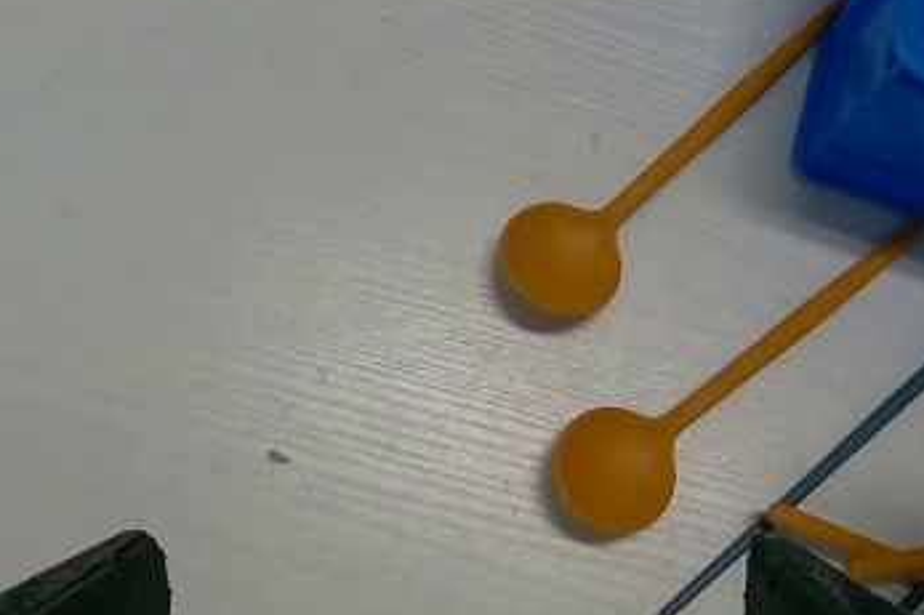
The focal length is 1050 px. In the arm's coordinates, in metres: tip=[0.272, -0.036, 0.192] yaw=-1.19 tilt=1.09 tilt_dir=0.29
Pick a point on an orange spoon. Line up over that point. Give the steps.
Orange spoon: pixel (557, 256)
Going straight down, the gripper lands at: (380, 608)
Gap right in the picture ≈ 0.052 m
Gap up in the picture ≈ 0.109 m
Picture right, in the arm's axes = (cos(yaw), sin(yaw)) = (cos(-1.19), sin(-1.19)) = (0.372, -0.928)
Picture up, in the arm's axes = (-sin(yaw), cos(yaw)) = (0.928, 0.372)
Move = gap right × picture right + gap up × picture up = 0.052 × (0.372, -0.928) + 0.109 × (0.928, 0.372) = (0.120, -0.008) m
Target = tip + move = (0.272, -0.036) + (0.120, -0.008) = (0.392, -0.044) m
Distance to move = √(0.120² + (-0.008)²) = 0.120 m
Lined up already (within 0.02 m)? 0.120 ≥ 0.02, so no
